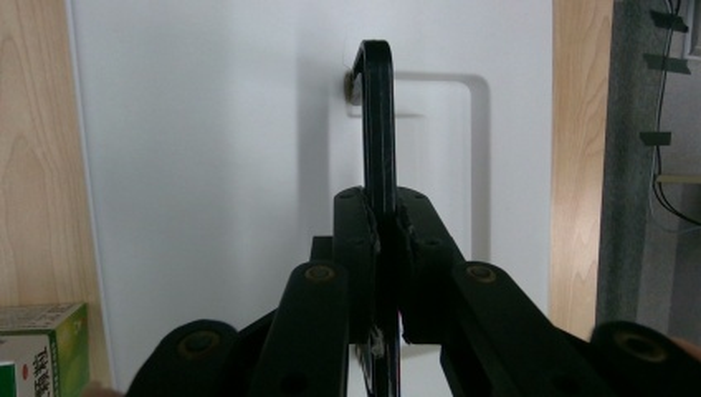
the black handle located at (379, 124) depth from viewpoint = 3.5 inches
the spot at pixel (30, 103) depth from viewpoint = 8.6 inches
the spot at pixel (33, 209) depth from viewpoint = 8.9 inches
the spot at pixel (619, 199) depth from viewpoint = 47.0 inches
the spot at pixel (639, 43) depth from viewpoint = 45.4 inches
